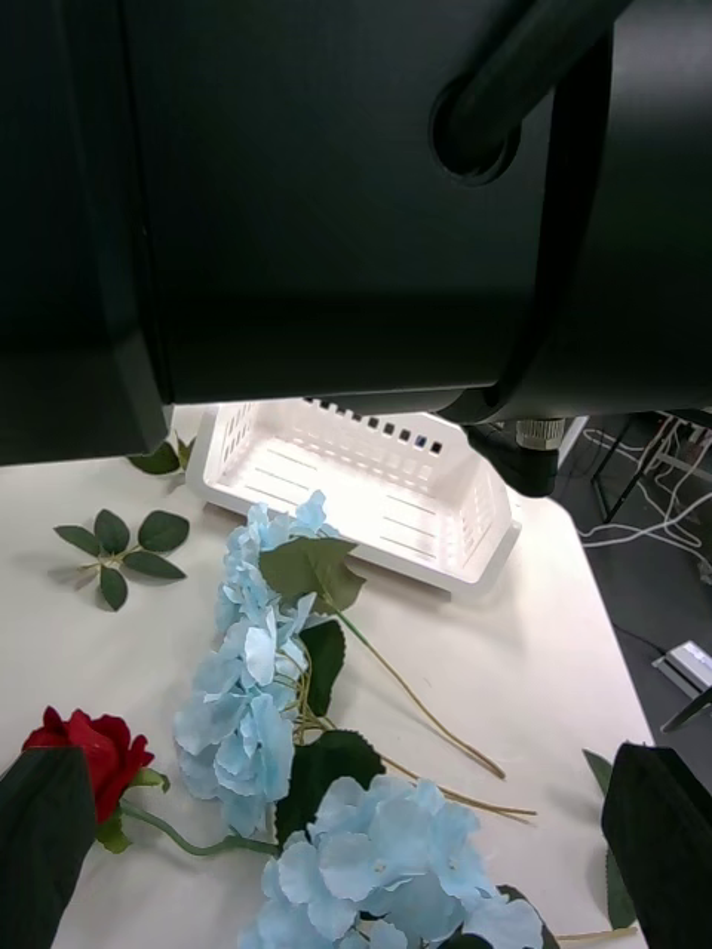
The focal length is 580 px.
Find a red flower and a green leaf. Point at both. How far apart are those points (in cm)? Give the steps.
Red flower: at (110, 752), depth ≈ 33.6 cm
Green leaf: at (312, 773), depth ≈ 38.2 cm
Gap in the image plane ≈ 12.0 cm
Depth gap = 38.2 − 33.6 = 4.6 cm
Distance = √(gap in the image plane² + depth gap²) = √(12.0² + 4.6²) = 12.9 cm
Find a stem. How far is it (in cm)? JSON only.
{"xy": [233, 841], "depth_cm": 36.6}
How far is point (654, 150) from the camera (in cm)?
6.5
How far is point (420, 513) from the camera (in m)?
0.81
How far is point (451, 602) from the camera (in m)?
0.67
